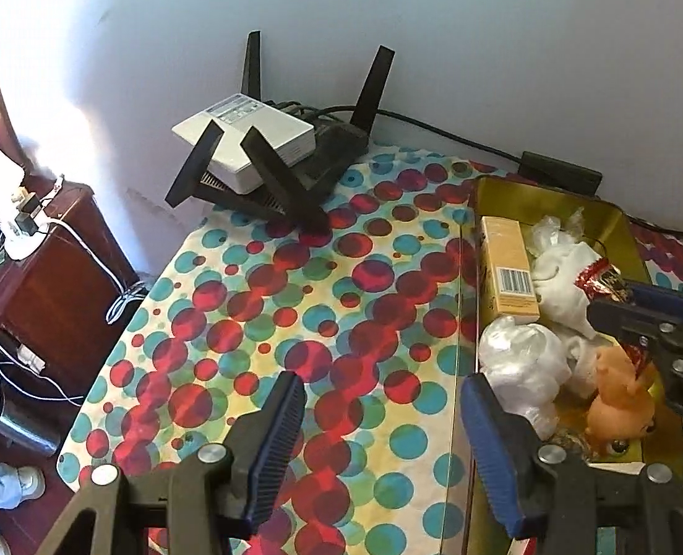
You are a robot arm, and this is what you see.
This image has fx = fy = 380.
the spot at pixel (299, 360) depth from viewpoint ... 27.3 centimetres
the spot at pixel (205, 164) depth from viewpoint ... 32.1 centimetres
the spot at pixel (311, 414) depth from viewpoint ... 24.8 centimetres
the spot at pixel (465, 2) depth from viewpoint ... 28.7 centimetres
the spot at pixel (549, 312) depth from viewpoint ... 23.5 centimetres
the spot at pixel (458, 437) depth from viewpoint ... 22.6 centimetres
